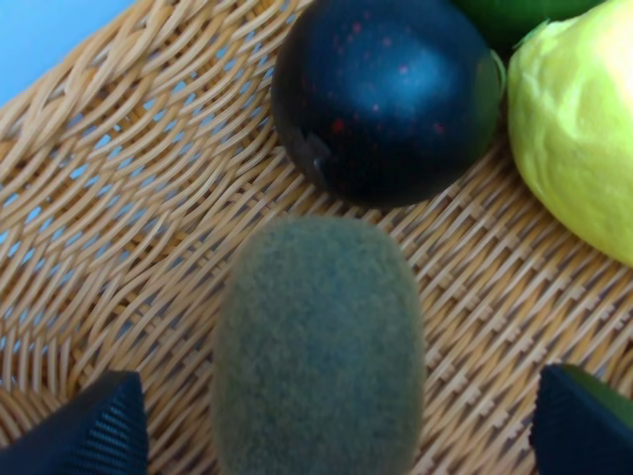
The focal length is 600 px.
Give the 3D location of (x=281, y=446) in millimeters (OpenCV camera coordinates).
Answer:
(-7, 45, 130)

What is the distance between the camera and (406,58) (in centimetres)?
14.2

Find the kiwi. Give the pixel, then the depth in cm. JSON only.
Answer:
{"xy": [316, 346], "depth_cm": 13.3}

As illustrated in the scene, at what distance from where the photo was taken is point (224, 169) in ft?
0.625

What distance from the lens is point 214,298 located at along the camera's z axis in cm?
18.5

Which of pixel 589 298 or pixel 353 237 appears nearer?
pixel 353 237

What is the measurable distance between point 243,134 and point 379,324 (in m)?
0.082

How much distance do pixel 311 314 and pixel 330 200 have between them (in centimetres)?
6.7

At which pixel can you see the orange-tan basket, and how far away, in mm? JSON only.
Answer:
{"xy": [120, 228], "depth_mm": 173}

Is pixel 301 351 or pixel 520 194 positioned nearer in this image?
pixel 301 351

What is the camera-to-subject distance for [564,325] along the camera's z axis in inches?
7.23

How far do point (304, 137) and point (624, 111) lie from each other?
0.078 meters

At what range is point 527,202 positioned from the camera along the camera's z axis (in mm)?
194

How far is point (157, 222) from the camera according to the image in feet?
0.597

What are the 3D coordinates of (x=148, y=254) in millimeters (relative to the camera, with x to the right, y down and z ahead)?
(-50, 6, 183)

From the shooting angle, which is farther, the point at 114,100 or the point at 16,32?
the point at 16,32

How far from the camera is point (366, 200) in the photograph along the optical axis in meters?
0.167

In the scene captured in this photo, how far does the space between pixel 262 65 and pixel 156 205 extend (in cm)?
5.2

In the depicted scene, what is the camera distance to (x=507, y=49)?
182 mm
